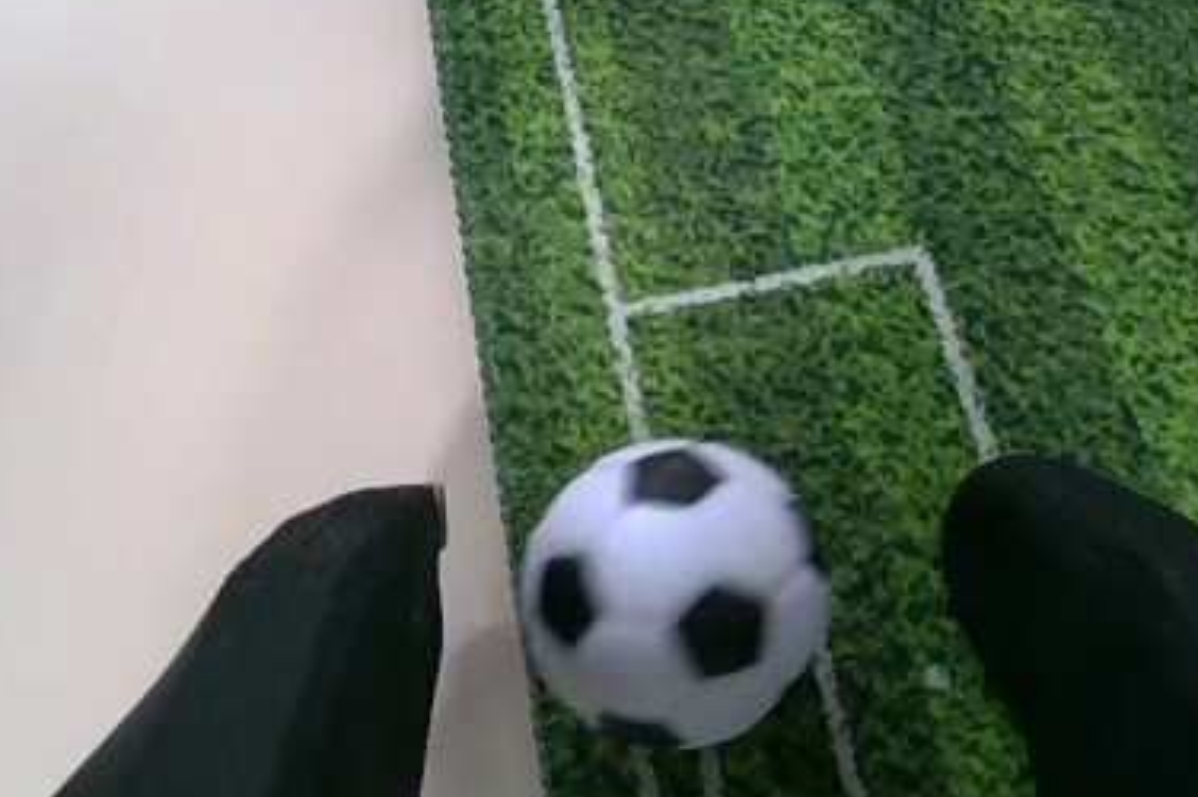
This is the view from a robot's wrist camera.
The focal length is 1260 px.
Prompt: How wide must the gripper open to fit around the soccer ball located at <673, 578>? [m] Tell me briefly.
Response: 0.022 m, roughly.

Prompt: Estimate how far from the lens the soccer ball located at <673, 578> is. [m] Tell me briefly.
Response: Close to 0.086 m.

